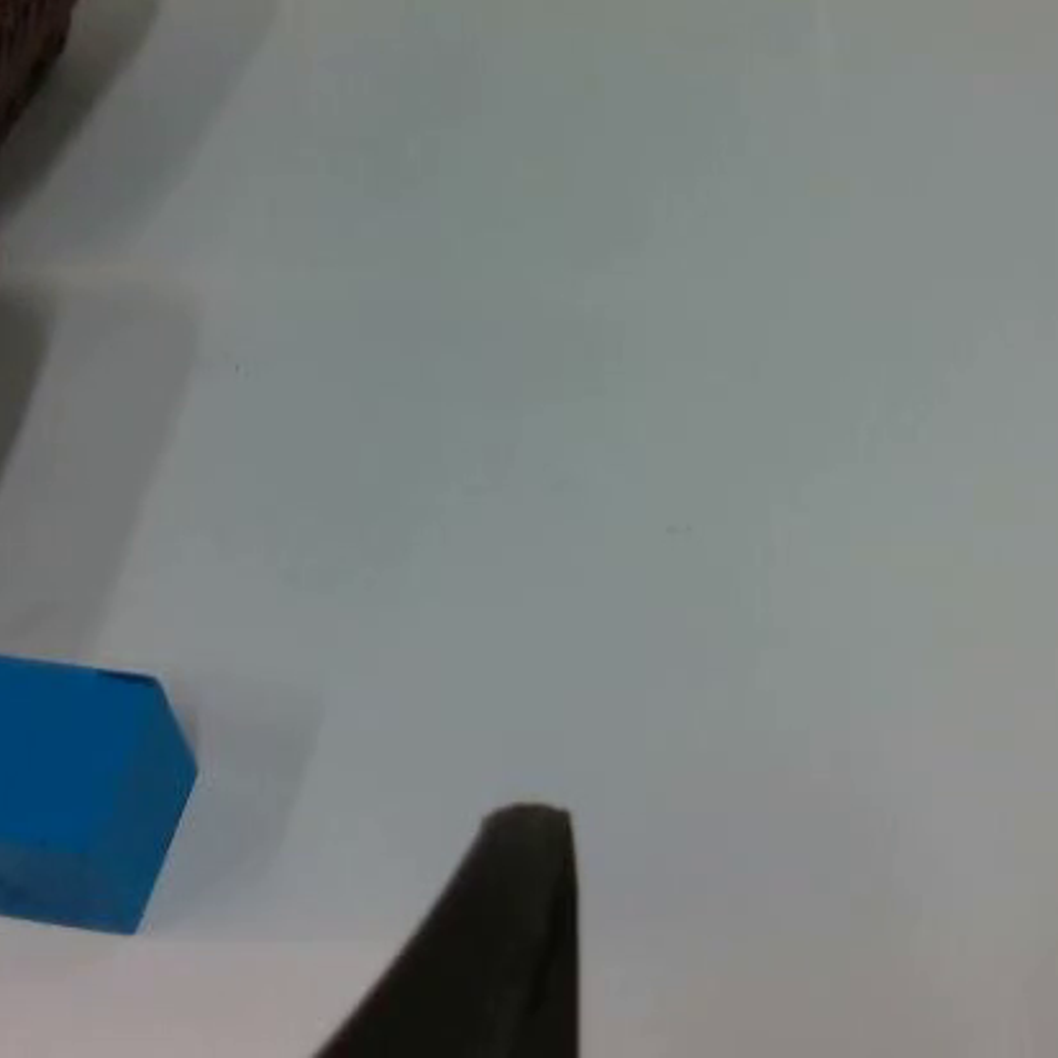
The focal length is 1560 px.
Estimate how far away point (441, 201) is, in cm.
59.1
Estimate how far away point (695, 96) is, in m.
0.63
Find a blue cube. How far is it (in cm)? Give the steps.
Pixel: (49, 787)
Edges: (27, 918), (66, 668)
Apparent size = sqrt((66 - 27)**2 + (918 - 668)**2) = 253 px
Real size ~ 6.5 cm
Depth = focal length * real size / apparent size = 1560 * 6.5 / 253 = 40.1 cm
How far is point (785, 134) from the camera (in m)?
0.61
